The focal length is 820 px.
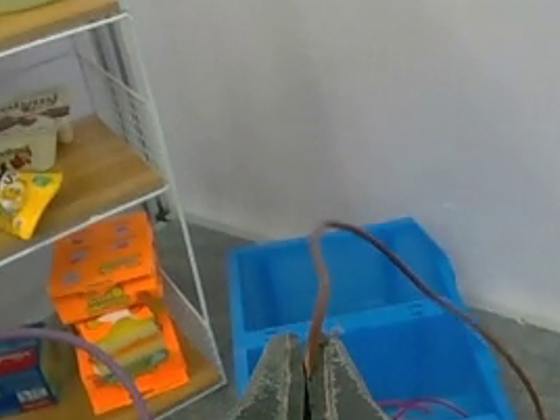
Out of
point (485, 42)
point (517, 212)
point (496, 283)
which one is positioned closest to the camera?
point (485, 42)

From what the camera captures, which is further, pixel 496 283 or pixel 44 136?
pixel 496 283

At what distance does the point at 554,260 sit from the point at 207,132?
473mm

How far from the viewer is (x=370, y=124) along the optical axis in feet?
2.972

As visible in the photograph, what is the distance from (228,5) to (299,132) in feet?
0.544

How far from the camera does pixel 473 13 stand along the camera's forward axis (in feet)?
2.508

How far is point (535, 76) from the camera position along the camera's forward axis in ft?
2.487

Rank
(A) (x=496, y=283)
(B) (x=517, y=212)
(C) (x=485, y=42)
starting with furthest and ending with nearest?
(A) (x=496, y=283), (B) (x=517, y=212), (C) (x=485, y=42)

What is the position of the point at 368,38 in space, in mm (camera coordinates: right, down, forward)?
(93, -176, 852)

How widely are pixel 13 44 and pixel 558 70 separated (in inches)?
18.40

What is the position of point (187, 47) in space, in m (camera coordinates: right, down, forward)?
(-0.113, -0.198, 1.021)

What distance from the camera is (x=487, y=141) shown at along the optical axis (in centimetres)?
82.5

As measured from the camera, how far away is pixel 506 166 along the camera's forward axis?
0.827m

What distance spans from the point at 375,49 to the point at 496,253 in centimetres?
25.8

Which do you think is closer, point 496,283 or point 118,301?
point 118,301

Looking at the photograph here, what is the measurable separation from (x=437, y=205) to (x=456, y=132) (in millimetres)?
99

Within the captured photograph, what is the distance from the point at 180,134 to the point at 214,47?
164mm

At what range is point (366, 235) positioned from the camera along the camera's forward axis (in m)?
0.857

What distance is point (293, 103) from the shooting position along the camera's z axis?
3.155 ft

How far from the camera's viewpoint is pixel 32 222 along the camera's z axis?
2.202 ft

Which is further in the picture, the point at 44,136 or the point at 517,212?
the point at 517,212

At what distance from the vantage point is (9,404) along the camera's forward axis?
2.759ft

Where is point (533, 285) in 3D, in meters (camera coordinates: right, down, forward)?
(0.279, 0.083, 0.880)
